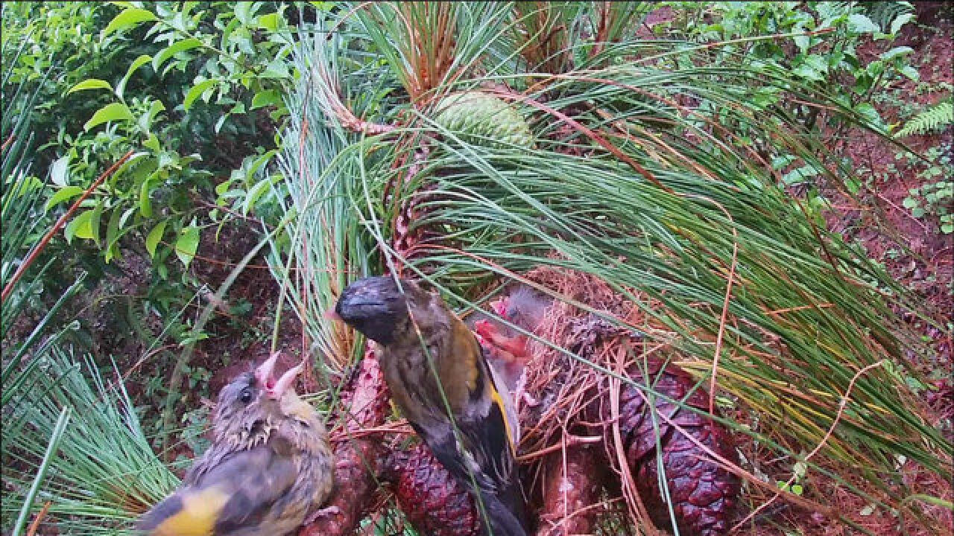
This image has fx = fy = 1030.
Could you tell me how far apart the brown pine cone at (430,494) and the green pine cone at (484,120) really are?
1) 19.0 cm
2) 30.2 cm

1

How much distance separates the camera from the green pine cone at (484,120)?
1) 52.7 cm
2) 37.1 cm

1

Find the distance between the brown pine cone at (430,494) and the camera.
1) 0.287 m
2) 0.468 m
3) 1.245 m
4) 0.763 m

2

